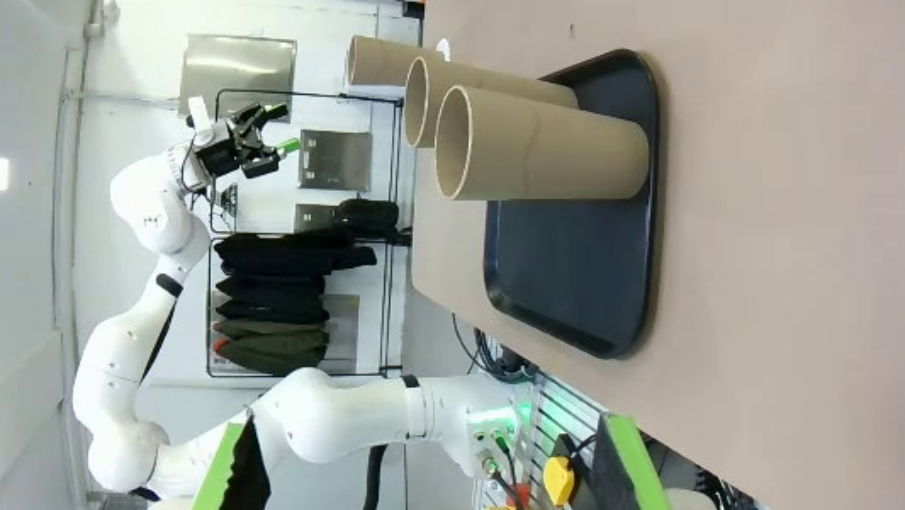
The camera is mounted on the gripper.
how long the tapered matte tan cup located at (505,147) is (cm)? 17.1 centimeters
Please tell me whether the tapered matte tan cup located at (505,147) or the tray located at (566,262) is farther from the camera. the tray
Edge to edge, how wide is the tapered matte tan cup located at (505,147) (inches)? 2.8 inches
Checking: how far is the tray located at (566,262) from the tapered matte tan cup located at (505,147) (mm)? 218 millimeters
